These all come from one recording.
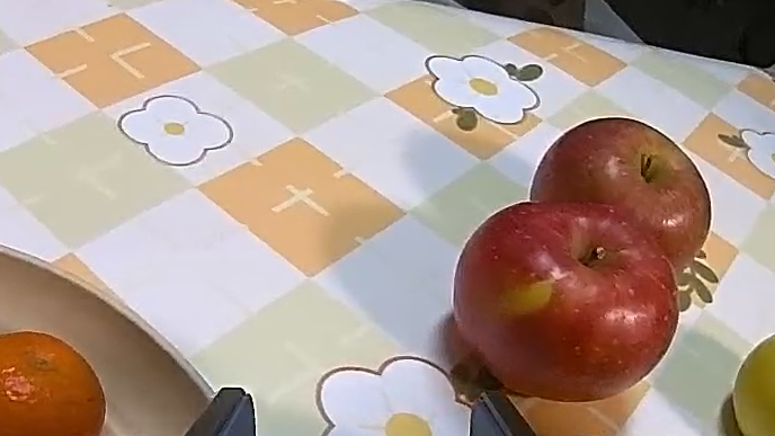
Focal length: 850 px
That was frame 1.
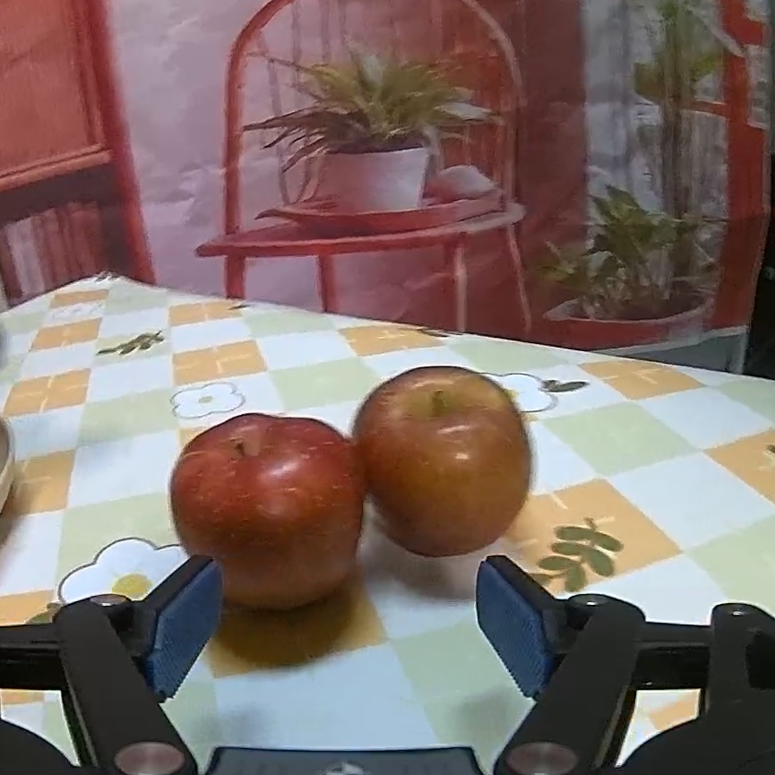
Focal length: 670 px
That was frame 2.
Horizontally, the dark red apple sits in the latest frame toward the left.
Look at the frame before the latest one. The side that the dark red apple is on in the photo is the right.
